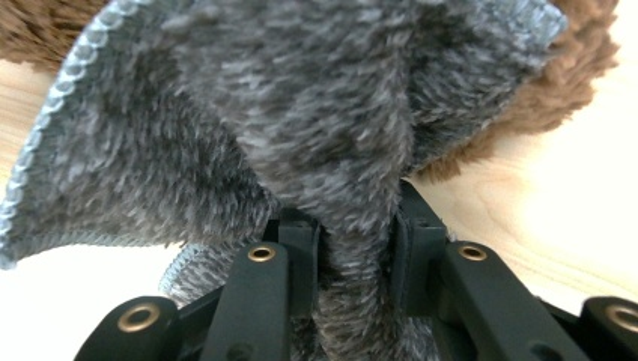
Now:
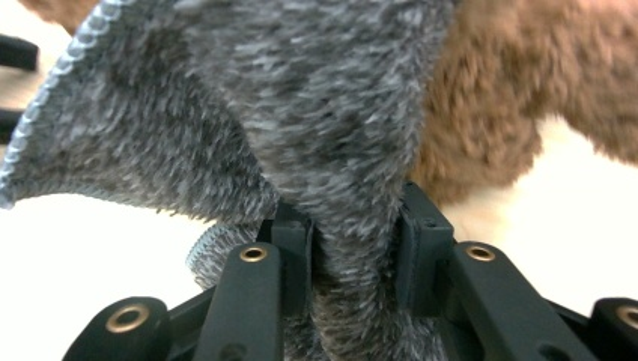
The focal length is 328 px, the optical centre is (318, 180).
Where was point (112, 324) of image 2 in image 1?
on the gripper
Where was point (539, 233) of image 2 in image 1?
[579, 198]
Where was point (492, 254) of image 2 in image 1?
on the gripper
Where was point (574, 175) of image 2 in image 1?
[619, 117]
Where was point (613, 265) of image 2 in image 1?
out of view
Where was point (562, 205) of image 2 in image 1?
[606, 158]
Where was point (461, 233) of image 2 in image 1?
[476, 205]
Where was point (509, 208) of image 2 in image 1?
[537, 167]
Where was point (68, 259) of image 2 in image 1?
out of view
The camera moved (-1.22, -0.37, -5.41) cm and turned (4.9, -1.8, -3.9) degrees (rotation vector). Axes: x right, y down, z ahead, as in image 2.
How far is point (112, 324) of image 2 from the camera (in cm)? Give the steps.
In image 1: it moves with the camera, so can't triangulate
Depth by eye ≈ 5.4 cm
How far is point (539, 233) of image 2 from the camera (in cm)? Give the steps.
In image 1: (579, 198)
Lens distortion: small
Without the rotation = (579, 198) rotated by (-4.9, 1.8, 3.9) degrees = (596, 246)
Disparity in x = 596 - 539 = 57 px
Pixels from centre = 596 - 318 = 278 px
Depth = (focal length × move right - pixels from centre × move ahead) / disparity = (328 × (-1.22) - 278 × (-5.41)) / 57 = (-400.16 - (-1503.98)) / 57 = 1103.82 / 57 = 19.4 cm
